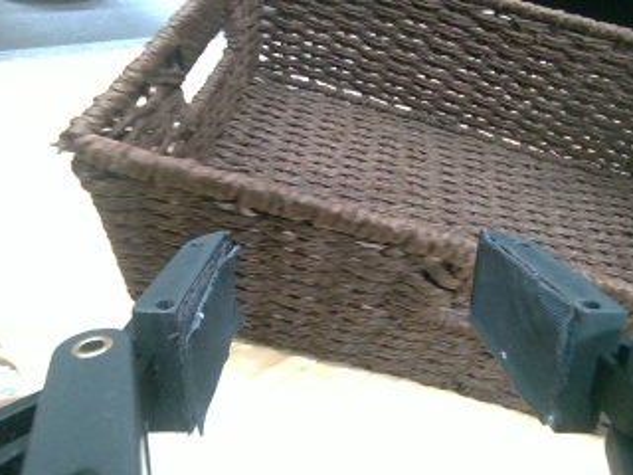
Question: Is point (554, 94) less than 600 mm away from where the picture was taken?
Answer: Yes.

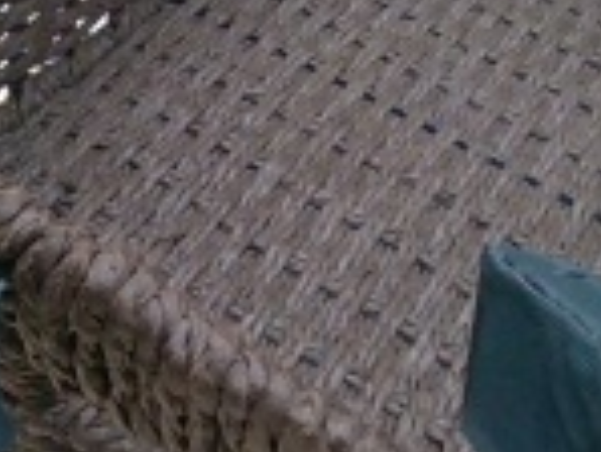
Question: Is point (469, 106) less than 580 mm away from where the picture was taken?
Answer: Yes.

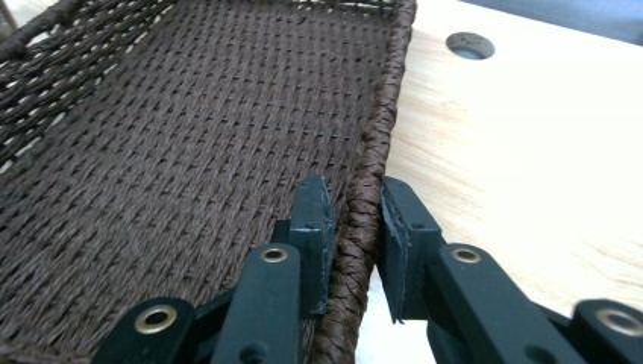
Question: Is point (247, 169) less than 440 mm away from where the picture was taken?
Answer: Yes.

